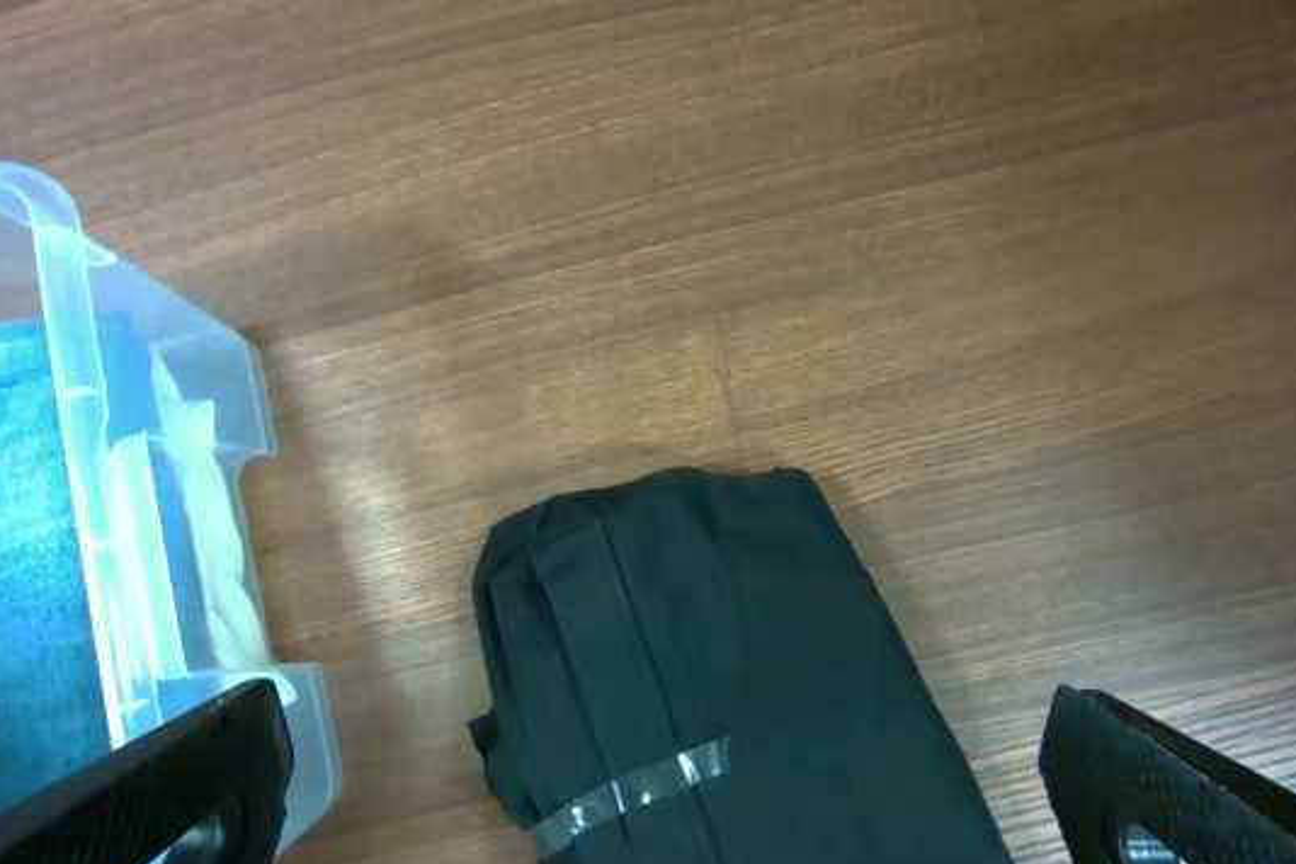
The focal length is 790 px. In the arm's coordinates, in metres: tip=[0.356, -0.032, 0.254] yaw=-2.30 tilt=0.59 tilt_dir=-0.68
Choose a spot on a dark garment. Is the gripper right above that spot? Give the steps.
Dark garment: at (683, 617)
Where the gripper would land: (706, 610)
Error right in the image ~ -0.009 m
Error up in the image ~ -0.002 m
Image right, in the arm's axes = (cos(yaw), sin(yaw)) = (cos(-2.30), sin(-2.30)) = (-0.666, -0.746)
Image up, in the arm's axes = (-sin(yaw), cos(yaw)) = (0.746, -0.666)
Move = error right * image right + error up * image up = -0.009 * (-0.666, -0.746) + (-0.002) * (0.746, -0.666) = (0.005, 0.008) m
Target = tip + move = (0.356, -0.032) + (0.005, 0.008) = (0.361, -0.024) m
Distance to move = sqrt(0.005**2 + 0.008**2) = 0.009 m
Lined up (within 0.02 m)? 0.009 < 0.02, so yes
